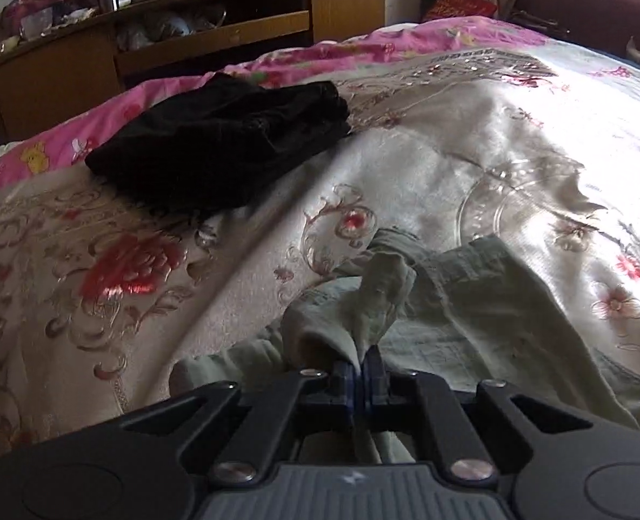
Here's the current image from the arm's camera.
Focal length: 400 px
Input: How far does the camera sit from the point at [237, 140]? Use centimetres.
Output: 32
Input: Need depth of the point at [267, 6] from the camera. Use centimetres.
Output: 114
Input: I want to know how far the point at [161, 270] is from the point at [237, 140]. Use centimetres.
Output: 12
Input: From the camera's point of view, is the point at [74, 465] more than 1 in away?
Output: yes
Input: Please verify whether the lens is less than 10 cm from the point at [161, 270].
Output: no
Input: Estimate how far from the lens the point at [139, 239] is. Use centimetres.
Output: 32
